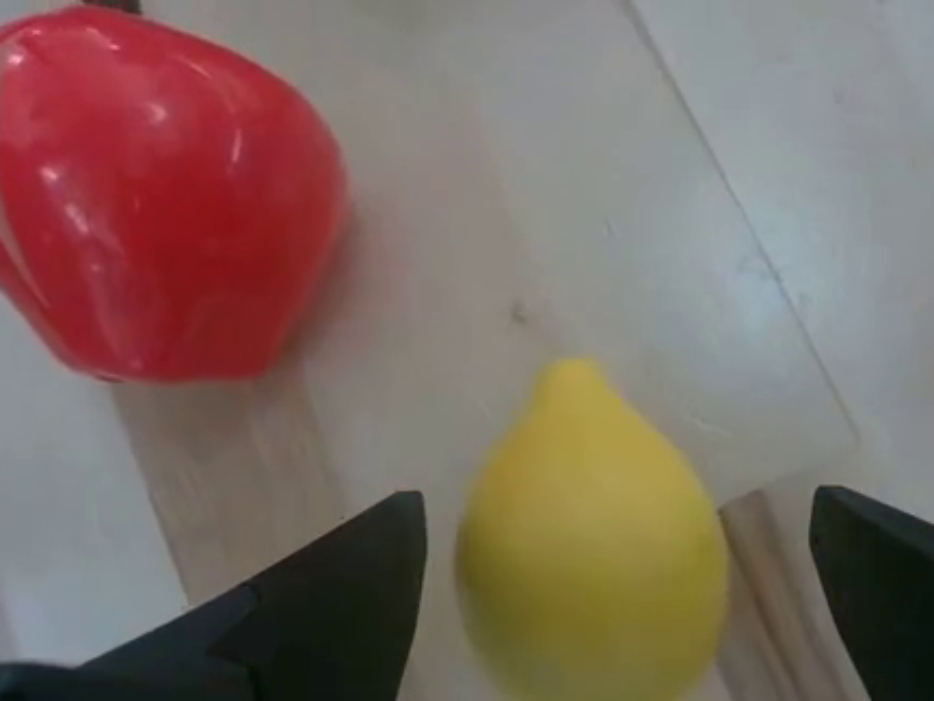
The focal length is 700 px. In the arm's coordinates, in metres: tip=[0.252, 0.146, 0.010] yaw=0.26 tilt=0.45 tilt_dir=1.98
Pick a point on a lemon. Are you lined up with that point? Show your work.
Lemon: at (593, 565)
Spot straight below the gripper: (621, 512)
Offset right in the image ~ -0.004 m
Offset up in the image ~ -0.007 m
Image right, in the arm's axes = (cos(yaw), sin(yaw)) = (cos(0.26), sin(0.26)) = (0.966, 0.257)
Image up, in the arm's axes = (-sin(yaw), cos(yaw)) = (-0.257, 0.966)
Move = offset right * image right + offset up * image up = -0.004 * (0.966, 0.257) + (-0.007) * (-0.257, 0.966) = (-0.002, -0.008) m
Goal = tip + move = (0.252, 0.146) + (-0.002, -0.008) = (0.250, 0.138) m
Length of the move = sqrt((-0.002)**2 + (-0.008)**2) = 0.008 m
Lined up (within 0.02 m)? 0.008 < 0.02, so yes
